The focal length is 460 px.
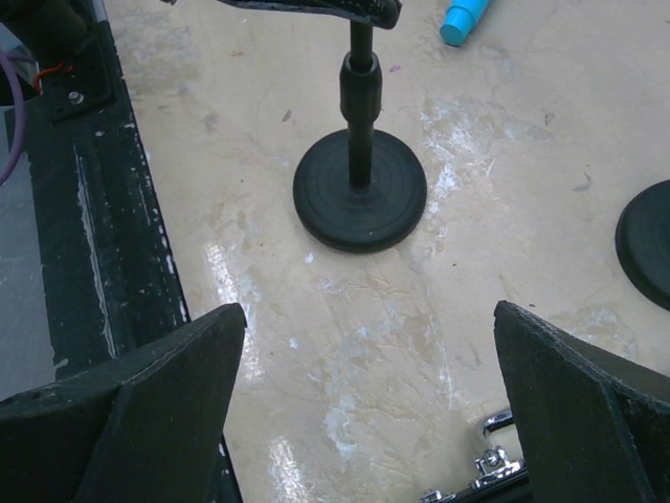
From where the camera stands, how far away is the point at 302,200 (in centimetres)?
37.8

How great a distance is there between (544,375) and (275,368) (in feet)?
0.880

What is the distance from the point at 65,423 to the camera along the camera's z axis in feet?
0.216

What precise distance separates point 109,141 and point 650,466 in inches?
19.89

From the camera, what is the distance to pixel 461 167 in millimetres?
381

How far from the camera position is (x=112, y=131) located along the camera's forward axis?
1.550ft

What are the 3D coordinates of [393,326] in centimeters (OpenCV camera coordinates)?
(4.4, 5.6, 34.1)

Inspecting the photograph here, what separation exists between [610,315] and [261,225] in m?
0.284

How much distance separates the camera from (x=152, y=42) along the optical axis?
520 millimetres

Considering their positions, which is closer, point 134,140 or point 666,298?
point 666,298

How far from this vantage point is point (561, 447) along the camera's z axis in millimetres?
95

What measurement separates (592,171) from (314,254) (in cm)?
23.7

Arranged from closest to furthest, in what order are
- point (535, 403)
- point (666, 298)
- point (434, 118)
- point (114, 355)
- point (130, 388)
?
point (130, 388) → point (535, 403) → point (666, 298) → point (114, 355) → point (434, 118)

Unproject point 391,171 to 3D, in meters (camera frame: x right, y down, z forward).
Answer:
(0.047, -0.066, 0.373)

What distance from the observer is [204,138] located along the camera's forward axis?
45.0 cm

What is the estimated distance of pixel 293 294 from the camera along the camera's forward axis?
367 mm

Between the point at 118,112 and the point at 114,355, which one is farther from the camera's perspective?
the point at 118,112

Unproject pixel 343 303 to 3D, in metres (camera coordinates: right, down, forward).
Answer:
(0.008, 0.040, 0.356)

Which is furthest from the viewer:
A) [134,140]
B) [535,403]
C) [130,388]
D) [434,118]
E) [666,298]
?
[134,140]

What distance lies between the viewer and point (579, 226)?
34.0 centimetres

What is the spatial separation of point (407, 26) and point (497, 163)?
18.4 cm

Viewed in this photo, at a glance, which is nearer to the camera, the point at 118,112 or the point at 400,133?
the point at 400,133

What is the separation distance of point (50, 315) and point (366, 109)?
32.0 centimetres
